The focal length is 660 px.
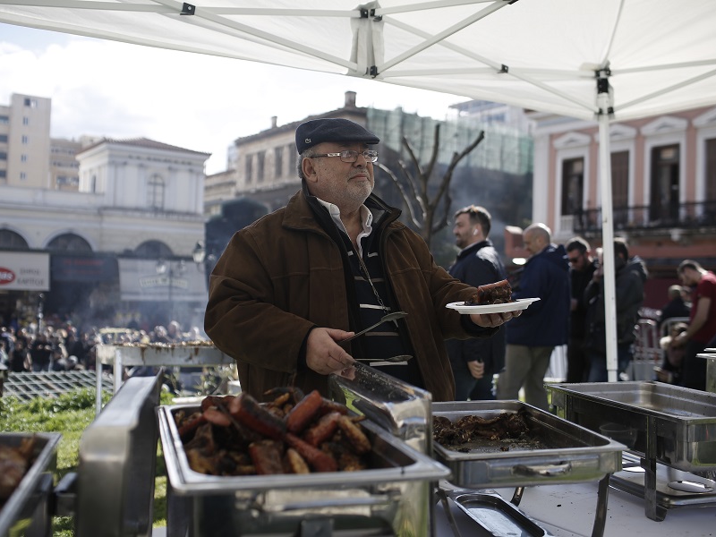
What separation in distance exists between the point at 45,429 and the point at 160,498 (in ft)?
9.34

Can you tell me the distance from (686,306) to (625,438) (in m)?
7.20

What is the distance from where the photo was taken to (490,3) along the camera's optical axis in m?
3.42

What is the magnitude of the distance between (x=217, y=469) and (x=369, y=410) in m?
0.45

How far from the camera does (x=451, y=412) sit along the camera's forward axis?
2.10 metres

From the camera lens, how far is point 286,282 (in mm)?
2354

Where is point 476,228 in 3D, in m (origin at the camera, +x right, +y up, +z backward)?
(0.95, 0.32, -5.28)

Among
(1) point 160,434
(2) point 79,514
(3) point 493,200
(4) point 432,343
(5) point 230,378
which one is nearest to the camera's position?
(2) point 79,514

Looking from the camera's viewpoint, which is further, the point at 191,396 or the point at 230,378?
the point at 191,396

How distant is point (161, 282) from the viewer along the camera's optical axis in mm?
29949

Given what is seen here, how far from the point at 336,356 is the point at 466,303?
1.64 feet

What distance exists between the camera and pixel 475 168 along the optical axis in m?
37.5

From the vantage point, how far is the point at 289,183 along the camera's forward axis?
1270 inches

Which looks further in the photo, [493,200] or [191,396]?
[493,200]

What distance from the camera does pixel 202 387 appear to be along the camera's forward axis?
8.52 m

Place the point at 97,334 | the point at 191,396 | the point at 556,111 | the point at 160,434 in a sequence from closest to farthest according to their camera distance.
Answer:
the point at 160,434 < the point at 556,111 < the point at 191,396 < the point at 97,334

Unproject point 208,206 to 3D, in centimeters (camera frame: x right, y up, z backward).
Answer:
(-863, 360, -3832)

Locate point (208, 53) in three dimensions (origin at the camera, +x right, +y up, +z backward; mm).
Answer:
(-812, 1166, -3583)

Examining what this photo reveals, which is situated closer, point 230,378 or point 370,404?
point 370,404

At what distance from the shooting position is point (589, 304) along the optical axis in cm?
670

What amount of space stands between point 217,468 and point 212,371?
7.92 meters

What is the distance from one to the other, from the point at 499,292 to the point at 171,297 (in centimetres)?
2914

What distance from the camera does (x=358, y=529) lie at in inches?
49.8
